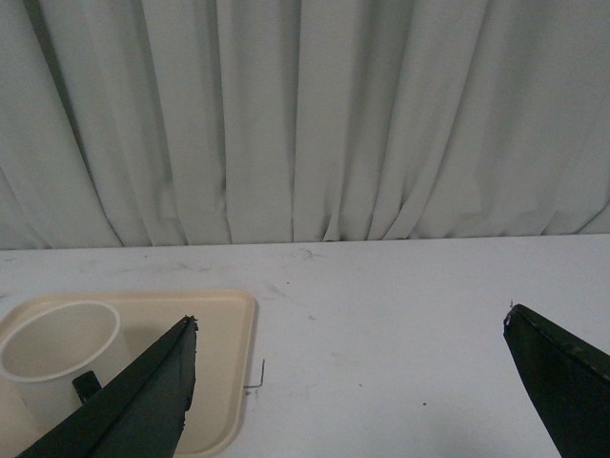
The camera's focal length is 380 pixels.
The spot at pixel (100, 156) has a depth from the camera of 50 centimeters.
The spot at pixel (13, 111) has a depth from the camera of 46 centimeters.
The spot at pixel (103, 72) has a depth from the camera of 43 centimeters.
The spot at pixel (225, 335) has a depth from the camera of 45 centimeters.
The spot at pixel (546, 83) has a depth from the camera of 47 centimeters.
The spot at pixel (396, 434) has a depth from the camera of 34 centimeters.
